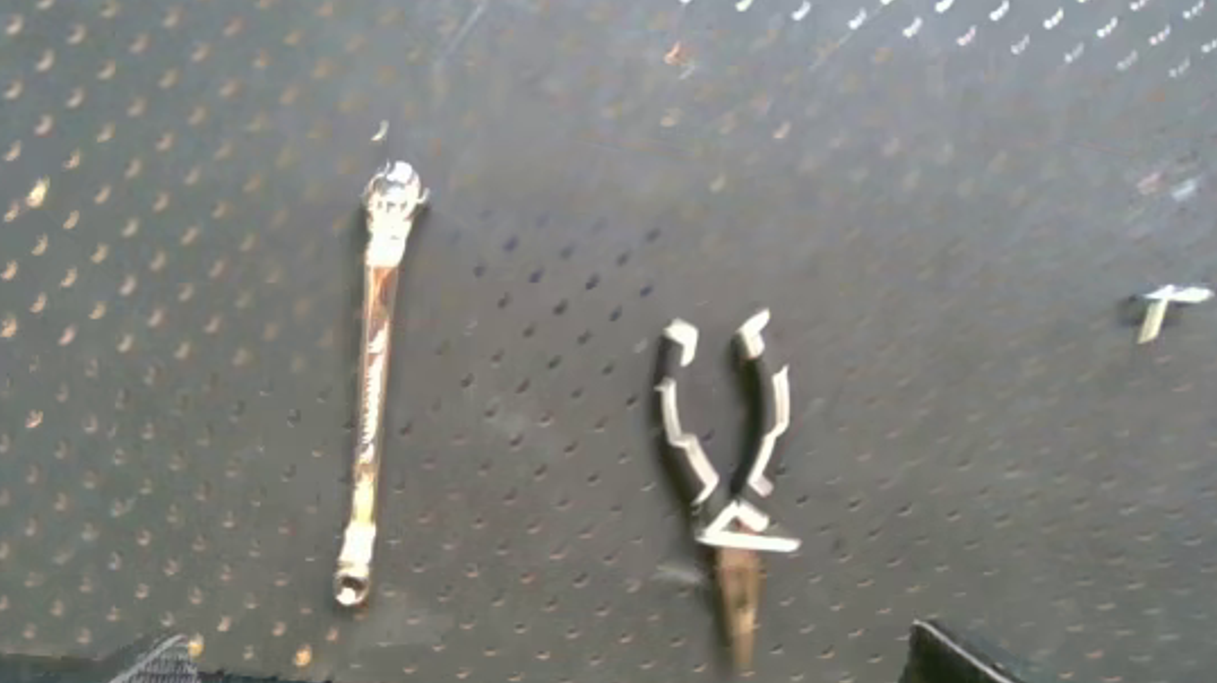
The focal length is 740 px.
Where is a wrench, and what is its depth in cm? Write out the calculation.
Pixel: (396, 195)
Endpoints: (334, 599), (401, 160)
Size in pixels = √((401 - 334)² + (599 - 160)²) = 444 px
Physical size ≈ 18.2 cm
Depth = focal length · physical size / size in pixels = 740 · 18.2 / 444 = 30.3 cm
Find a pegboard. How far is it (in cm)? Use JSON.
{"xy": [919, 170], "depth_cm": 29.5}
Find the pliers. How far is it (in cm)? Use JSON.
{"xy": [738, 534], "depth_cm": 31.5}
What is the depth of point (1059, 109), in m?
0.295
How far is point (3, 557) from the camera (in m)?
0.308
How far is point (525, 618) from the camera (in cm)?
32.1
